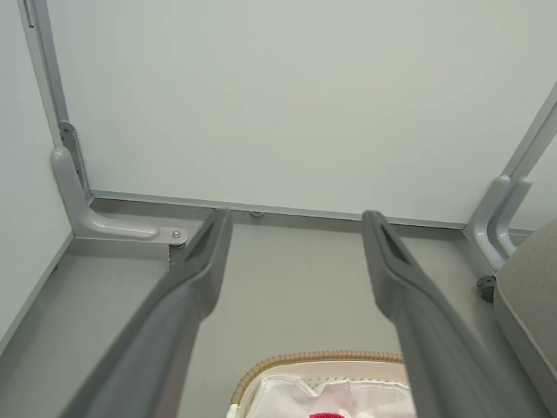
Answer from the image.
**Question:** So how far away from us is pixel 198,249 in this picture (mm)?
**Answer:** Approximately 89 mm

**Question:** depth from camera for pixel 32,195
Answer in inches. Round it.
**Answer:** Approximately 19 in

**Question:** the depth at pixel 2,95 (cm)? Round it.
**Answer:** Approximately 40 cm

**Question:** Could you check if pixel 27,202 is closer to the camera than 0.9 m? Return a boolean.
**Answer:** True

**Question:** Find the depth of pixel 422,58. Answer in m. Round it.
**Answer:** Approximately 0.59 m

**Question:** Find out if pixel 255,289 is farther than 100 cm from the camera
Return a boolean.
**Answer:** False

